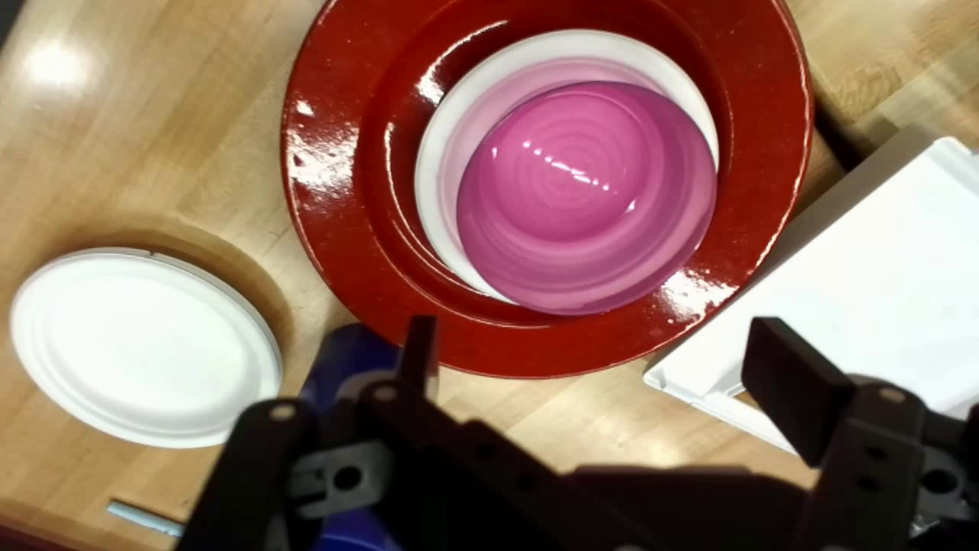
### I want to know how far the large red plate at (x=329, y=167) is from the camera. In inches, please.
11 inches

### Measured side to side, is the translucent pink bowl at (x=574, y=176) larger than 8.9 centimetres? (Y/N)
Y

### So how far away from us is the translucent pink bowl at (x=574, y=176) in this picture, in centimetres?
30 centimetres

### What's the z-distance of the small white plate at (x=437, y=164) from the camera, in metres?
0.28 metres

